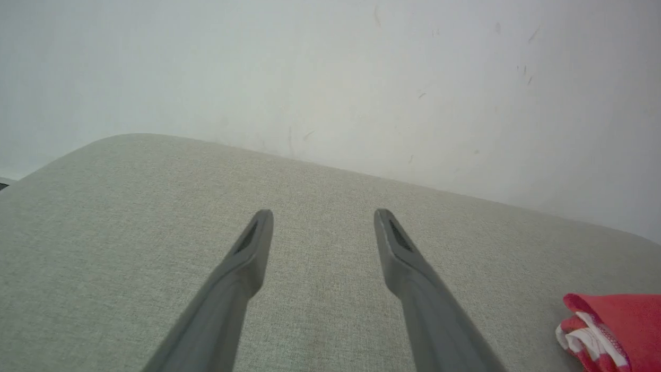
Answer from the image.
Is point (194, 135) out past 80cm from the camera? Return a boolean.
false
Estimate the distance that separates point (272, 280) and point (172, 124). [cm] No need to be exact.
49cm
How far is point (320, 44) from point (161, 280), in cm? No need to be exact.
Around 41cm.
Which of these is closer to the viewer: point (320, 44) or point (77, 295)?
Point (77, 295) is closer.
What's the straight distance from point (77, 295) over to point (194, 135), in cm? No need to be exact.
That's roughly 44cm.
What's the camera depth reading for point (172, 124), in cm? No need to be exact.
56cm.
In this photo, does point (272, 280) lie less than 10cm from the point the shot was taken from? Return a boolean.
false
